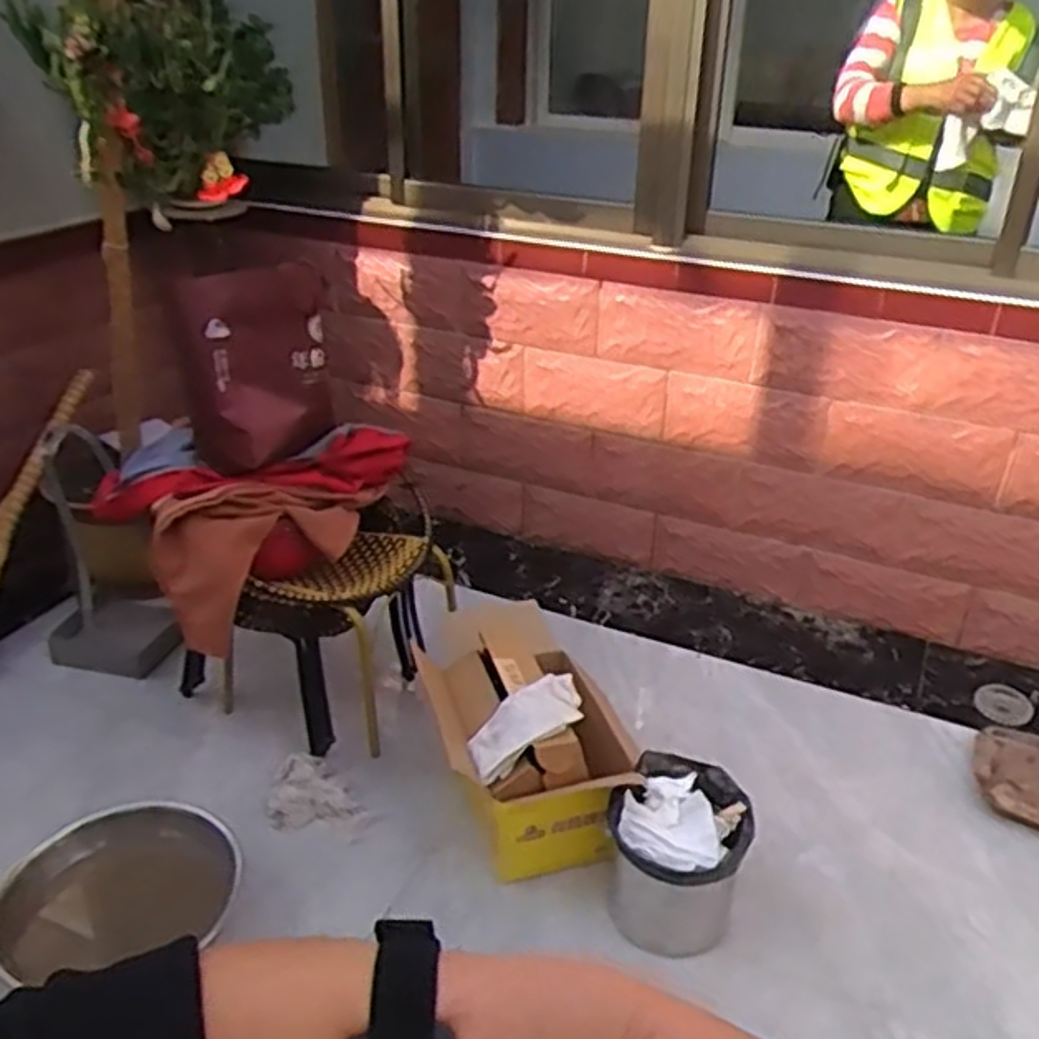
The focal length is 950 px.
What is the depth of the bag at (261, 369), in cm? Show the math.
Opposite edges: (251, 267), (251, 470)
True size ~ 37.4 cm
Apparent size = 470 - 267 = 203 px
Depth = focal length * true size / apparent size = 950 * 37.4 / 203 = 175.0 cm
